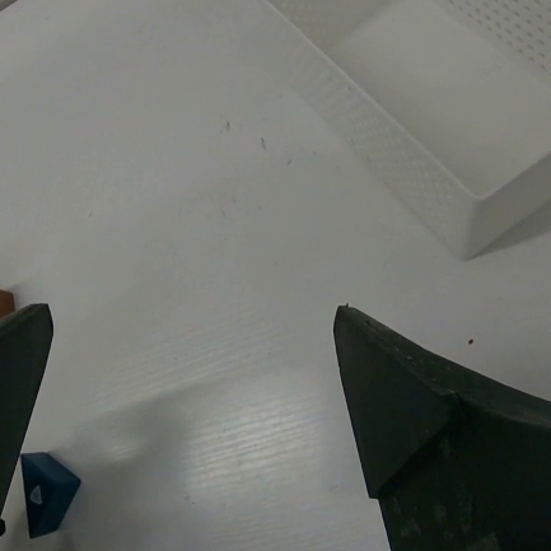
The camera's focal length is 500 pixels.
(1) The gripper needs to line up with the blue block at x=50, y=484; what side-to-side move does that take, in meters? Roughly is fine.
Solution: For the blue block at x=50, y=484: 0.11 meters left.
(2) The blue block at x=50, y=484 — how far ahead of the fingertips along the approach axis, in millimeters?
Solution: Still 19 millimeters.
